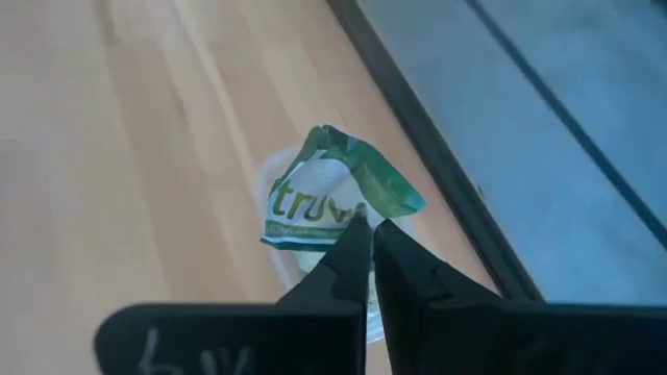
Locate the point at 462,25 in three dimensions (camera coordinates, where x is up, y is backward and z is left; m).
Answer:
(0.743, -1.529, -0.585)

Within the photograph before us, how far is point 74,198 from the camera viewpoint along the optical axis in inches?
10.40

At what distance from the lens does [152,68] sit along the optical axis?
32.2cm

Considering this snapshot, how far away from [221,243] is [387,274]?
21.0cm

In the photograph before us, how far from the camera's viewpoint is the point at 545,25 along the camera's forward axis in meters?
1.566

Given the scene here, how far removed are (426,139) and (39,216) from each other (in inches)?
12.75

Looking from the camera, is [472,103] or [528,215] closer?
[528,215]

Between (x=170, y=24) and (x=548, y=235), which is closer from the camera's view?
(x=170, y=24)

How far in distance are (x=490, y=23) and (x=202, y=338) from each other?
1837 mm

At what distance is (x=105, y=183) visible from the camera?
0.272 m

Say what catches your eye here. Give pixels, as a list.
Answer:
- bin (273, 179)

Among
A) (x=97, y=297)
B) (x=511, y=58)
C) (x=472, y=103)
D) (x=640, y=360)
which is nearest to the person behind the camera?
(x=640, y=360)

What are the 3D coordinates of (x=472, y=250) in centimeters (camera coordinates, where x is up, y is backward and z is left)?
(-5.4, -29.3, -12.1)

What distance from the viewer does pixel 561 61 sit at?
1.483 metres

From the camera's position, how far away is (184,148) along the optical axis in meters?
0.294

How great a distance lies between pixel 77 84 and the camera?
0.304 metres

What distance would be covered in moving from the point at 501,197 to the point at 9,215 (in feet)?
4.088

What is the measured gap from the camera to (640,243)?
1.214m
